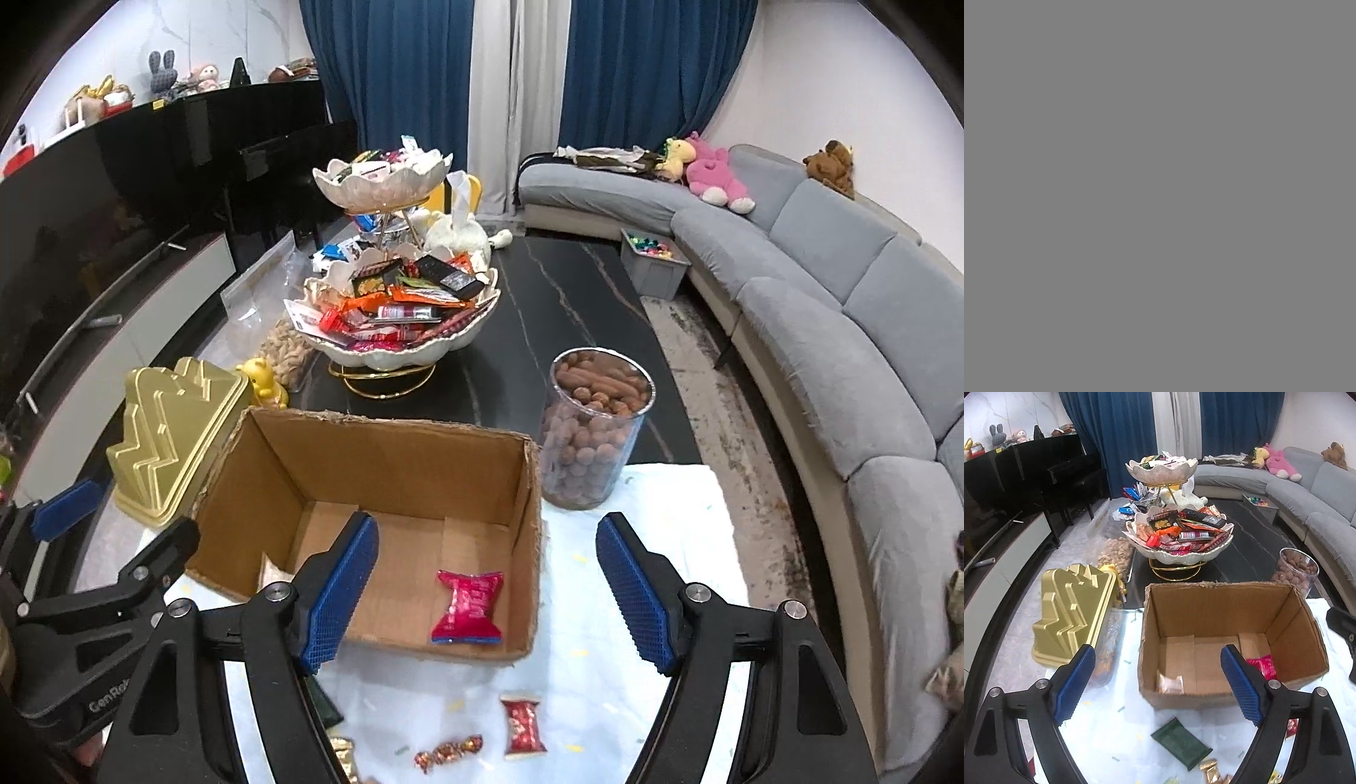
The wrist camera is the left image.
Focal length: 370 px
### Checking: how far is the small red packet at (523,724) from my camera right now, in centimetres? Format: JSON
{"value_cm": 22}

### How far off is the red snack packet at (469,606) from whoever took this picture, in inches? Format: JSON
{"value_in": 11}

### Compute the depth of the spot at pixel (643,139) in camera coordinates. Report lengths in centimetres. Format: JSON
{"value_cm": 180}

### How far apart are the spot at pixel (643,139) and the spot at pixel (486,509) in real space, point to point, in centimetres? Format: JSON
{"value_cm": 261}

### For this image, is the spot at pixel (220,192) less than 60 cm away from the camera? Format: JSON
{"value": false}

